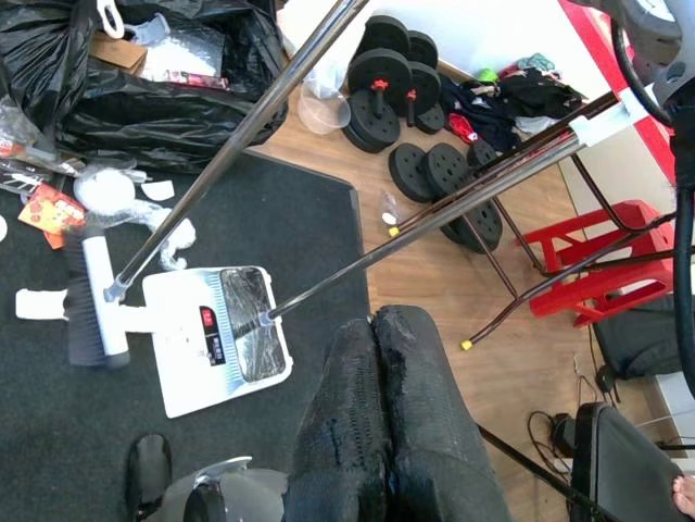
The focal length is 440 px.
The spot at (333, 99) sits 122.9 centimetres from the camera.
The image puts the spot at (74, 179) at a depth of 74.5 centimetres.
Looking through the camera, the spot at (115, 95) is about 69.0 centimetres away.
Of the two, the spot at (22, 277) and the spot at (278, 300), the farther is the spot at (278, 300).
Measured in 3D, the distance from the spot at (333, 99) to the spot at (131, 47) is 57.3 centimetres.
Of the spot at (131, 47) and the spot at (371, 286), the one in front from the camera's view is the spot at (131, 47).
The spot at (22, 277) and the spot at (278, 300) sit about 44.4 centimetres from each other.
